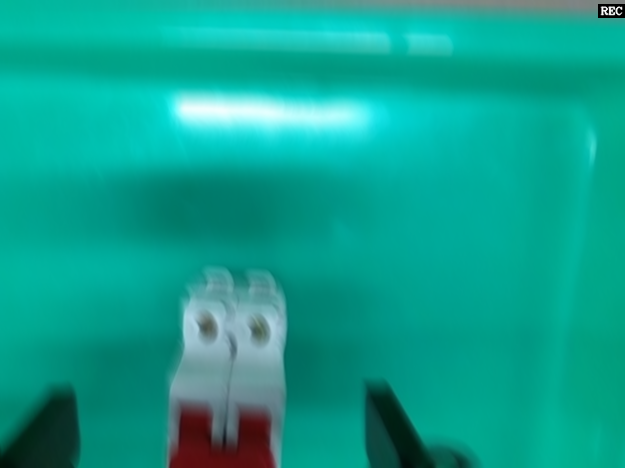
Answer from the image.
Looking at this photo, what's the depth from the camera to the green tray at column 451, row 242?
Somewhere near 20.4 centimetres.

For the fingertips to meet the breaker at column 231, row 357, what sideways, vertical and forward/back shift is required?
Shift 0.4 centimetres right, 1.2 centimetres up and 0.4 centimetres forward.

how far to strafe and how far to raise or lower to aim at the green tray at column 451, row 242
It needs 9.4 centimetres right and 4.5 centimetres up.

